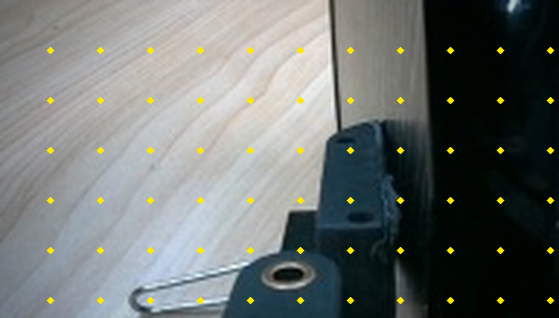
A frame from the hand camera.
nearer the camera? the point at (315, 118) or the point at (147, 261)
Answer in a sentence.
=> Of the point at (315, 118) and the point at (147, 261), nearest the camera position is the point at (147, 261).
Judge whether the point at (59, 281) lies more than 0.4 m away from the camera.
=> nope
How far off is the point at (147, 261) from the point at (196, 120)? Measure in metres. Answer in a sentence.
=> The distance from the point at (196, 120) to the point at (147, 261) is 0.082 m.
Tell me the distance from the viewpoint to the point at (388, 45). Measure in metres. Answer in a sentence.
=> The point at (388, 45) lies at roughly 0.091 m from the camera.
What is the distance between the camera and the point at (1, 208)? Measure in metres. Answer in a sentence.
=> In this image, the depth of the point at (1, 208) is roughly 0.245 m.
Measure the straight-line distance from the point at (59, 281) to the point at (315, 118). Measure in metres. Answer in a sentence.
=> The point at (59, 281) and the point at (315, 118) sit about 0.135 m from each other.
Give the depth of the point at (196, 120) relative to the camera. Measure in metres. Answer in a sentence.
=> From the viewpoint of this photo, the point at (196, 120) is 0.293 m away.
